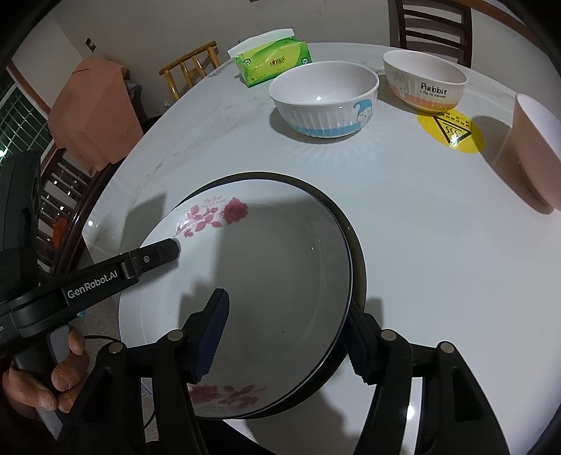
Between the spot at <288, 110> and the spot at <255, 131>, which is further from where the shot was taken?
The more distant is the spot at <255, 131>.
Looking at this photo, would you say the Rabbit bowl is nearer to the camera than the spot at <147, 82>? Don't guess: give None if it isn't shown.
yes
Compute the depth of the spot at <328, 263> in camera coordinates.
That's 5.2 inches.
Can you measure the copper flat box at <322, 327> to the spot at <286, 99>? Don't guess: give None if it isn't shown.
None
